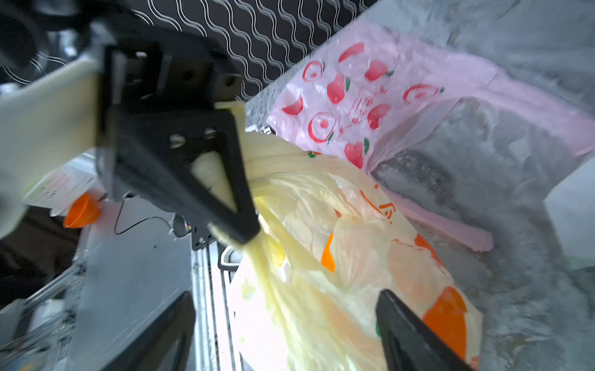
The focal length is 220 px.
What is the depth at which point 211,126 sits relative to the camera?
5.02 inches

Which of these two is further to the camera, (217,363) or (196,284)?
(196,284)

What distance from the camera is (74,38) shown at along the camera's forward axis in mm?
119

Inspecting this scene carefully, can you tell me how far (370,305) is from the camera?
136mm

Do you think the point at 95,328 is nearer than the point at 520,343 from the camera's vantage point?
No

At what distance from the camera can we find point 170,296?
1.469 ft

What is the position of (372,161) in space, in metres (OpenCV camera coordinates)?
(0.126, -0.038, 0.376)

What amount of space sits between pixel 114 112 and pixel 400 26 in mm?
579

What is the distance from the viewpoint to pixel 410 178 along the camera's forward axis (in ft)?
1.145

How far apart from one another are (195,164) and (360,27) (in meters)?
0.520

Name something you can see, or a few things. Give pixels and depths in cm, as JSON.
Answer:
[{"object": "pink bag", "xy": [363, 101], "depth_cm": 42.6}]

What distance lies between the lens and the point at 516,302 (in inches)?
9.95

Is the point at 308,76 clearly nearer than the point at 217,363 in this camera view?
No

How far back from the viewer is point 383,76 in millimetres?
422

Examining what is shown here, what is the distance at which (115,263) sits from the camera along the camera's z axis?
56.7cm

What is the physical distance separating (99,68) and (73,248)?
1.470 m

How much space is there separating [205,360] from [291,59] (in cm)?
69.8

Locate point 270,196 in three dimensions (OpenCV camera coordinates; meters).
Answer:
(-0.020, 0.007, 0.153)
